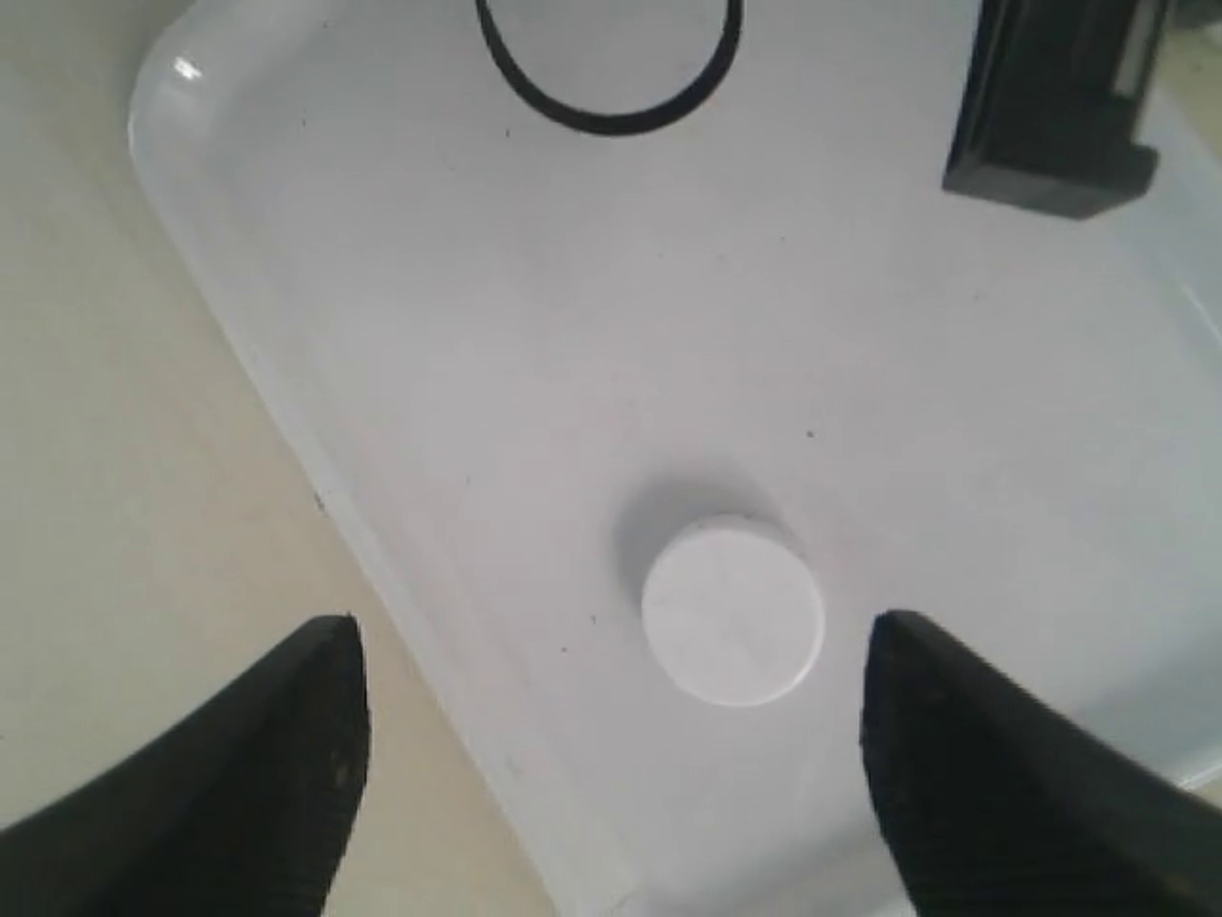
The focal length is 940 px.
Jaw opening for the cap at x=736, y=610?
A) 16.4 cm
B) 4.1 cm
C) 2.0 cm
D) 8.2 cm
B) 4.1 cm
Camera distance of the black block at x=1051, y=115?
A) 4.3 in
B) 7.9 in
A) 4.3 in
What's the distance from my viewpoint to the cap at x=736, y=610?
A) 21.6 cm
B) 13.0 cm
A) 21.6 cm
